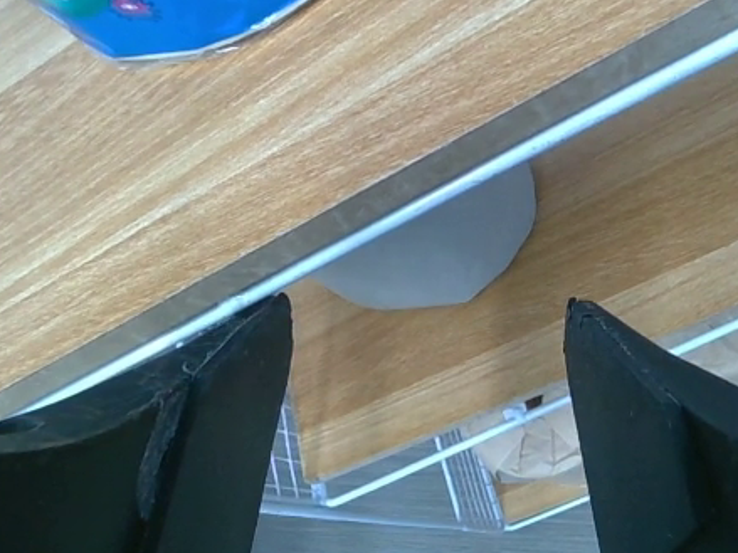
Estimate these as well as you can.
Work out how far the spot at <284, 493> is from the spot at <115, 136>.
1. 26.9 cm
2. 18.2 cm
2. 18.2 cm
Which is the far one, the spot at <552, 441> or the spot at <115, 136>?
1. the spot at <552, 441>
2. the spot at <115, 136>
1. the spot at <552, 441>
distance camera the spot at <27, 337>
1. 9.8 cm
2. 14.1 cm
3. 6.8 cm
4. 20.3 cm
2. 14.1 cm
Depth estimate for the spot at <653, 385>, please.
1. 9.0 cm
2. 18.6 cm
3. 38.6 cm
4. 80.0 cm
1. 9.0 cm
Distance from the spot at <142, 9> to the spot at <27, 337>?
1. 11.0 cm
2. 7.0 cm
2. 7.0 cm
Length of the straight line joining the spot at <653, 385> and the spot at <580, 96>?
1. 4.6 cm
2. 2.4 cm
1. 4.6 cm
